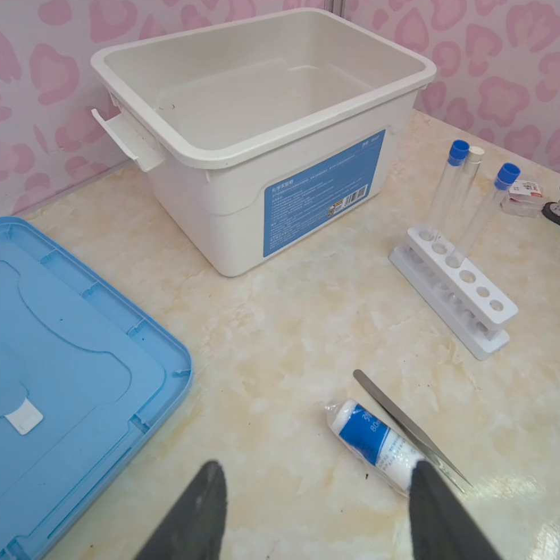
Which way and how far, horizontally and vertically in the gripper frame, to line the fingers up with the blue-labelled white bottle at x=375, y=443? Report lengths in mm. Move the gripper 53mm right and 174mm down.
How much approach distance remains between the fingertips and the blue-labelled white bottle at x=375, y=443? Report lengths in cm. The blue-labelled white bottle at x=375, y=443: 15.4cm.
